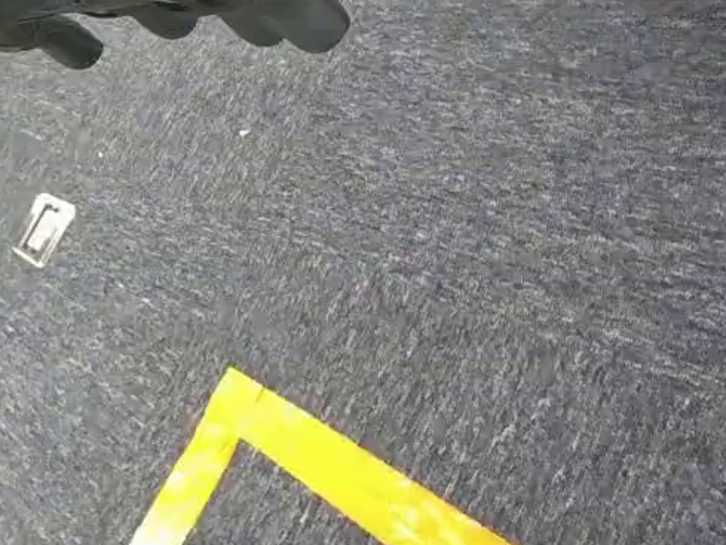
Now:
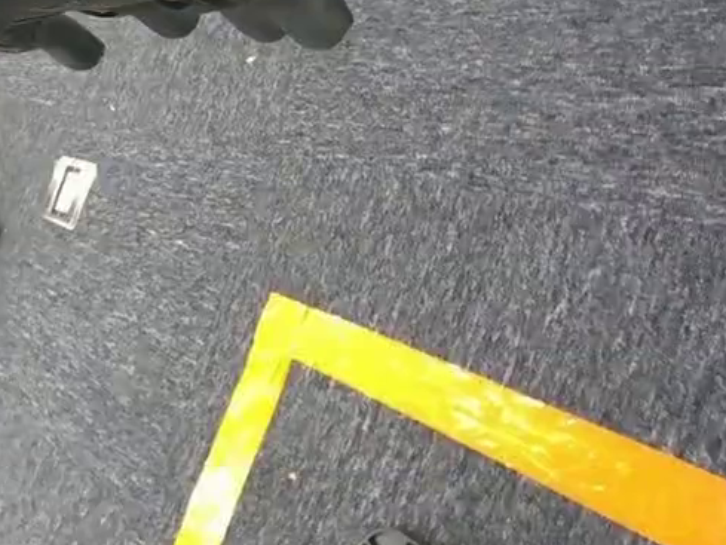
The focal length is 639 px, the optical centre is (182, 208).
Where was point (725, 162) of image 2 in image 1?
[676, 316]
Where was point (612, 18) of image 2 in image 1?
[588, 159]
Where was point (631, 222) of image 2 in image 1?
[584, 358]
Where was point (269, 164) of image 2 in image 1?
[246, 238]
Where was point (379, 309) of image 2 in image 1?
[332, 402]
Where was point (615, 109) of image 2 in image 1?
[581, 246]
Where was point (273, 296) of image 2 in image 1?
[231, 371]
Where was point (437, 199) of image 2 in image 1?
[403, 303]
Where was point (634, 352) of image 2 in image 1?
[573, 488]
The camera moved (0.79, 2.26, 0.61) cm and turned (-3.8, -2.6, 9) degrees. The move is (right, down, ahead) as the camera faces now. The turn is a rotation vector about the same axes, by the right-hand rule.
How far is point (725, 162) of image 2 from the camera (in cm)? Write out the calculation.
In image 1: (676, 316)
Lens distortion: too large to triangulate
Estimated depth ≈ 44.2 cm
